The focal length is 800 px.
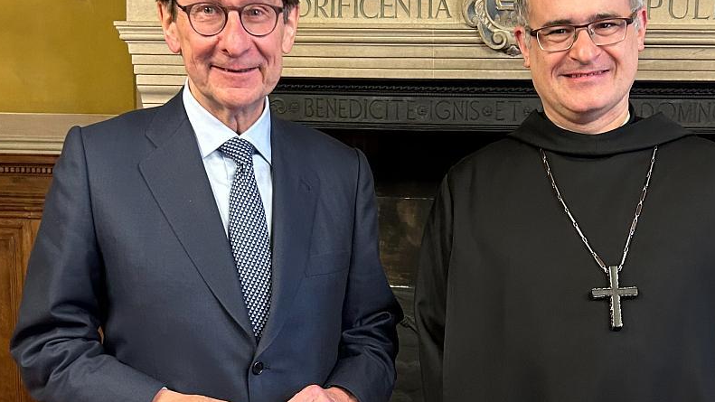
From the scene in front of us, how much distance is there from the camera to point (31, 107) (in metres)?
3.61

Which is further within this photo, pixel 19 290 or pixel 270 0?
pixel 19 290

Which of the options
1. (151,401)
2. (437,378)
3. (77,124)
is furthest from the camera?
(77,124)

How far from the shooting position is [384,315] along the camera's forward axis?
67.5 inches

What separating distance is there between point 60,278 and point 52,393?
205mm

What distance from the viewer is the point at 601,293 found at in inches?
58.0

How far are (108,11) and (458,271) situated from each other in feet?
8.06

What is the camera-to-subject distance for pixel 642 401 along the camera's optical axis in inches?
58.5

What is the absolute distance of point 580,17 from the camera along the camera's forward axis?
55.7 inches

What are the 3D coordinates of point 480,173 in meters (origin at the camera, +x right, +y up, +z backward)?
(0.26, 0.06, -1.66)

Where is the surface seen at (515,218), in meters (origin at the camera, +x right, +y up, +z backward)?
(0.32, -0.03, -1.59)

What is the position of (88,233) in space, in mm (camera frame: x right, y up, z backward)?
(-475, -58, -1470)

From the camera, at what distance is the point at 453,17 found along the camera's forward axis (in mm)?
2591

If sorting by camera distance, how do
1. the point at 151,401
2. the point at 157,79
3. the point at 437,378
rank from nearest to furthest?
the point at 151,401, the point at 437,378, the point at 157,79

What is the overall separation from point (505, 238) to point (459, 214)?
0.38ft

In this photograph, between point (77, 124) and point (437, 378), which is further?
point (77, 124)

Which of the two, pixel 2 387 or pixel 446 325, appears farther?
pixel 2 387

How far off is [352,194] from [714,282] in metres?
0.73

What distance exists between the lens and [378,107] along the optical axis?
2768 mm

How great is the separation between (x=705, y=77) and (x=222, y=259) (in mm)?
1775

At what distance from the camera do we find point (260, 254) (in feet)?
4.96

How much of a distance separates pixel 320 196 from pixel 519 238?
0.40 meters

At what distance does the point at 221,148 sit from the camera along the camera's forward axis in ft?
5.04
